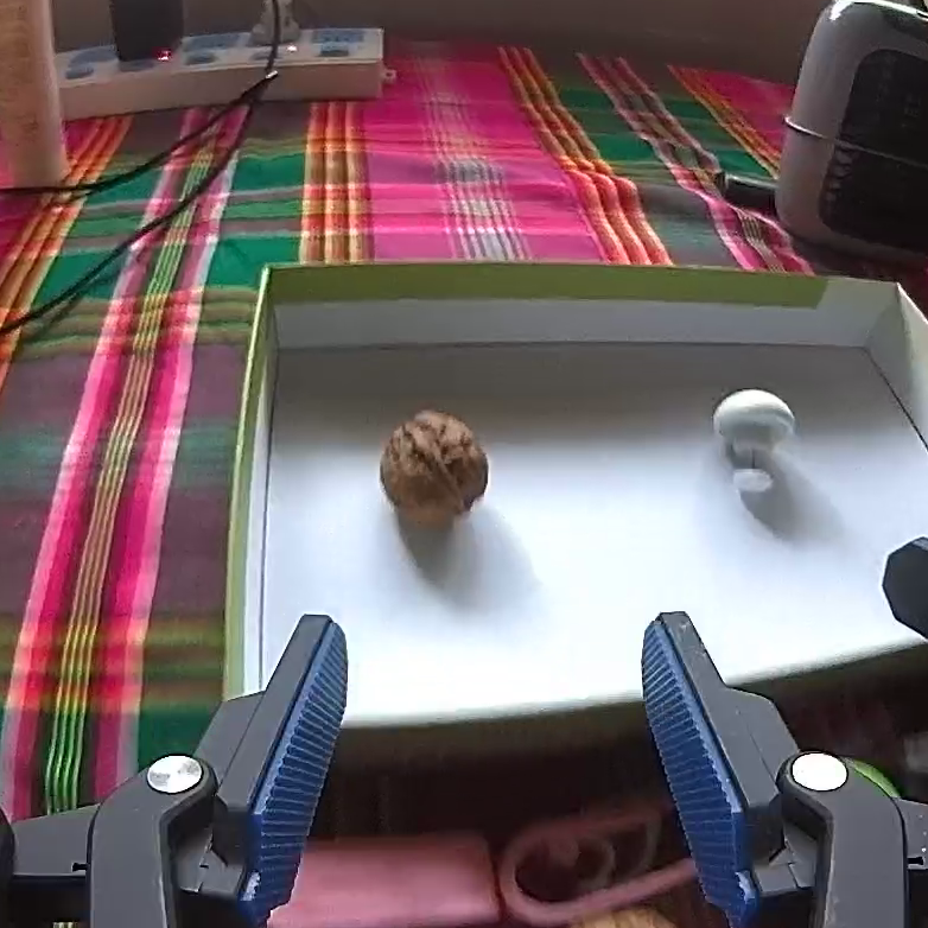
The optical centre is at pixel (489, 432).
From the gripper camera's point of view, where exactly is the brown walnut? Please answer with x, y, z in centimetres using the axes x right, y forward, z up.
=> (-1.4, 18.4, -0.6)
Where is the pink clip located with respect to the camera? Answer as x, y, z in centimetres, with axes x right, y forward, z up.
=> (-1.9, 11.7, -8.2)
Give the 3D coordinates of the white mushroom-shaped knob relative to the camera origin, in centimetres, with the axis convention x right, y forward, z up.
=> (8.0, 21.4, 0.6)
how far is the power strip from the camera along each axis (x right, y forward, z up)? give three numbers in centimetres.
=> (-15.7, 36.7, 21.6)
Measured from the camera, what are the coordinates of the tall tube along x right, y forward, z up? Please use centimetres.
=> (-22.0, 25.2, 18.4)
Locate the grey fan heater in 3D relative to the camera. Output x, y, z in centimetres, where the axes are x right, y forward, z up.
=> (18.7, 28.5, 13.7)
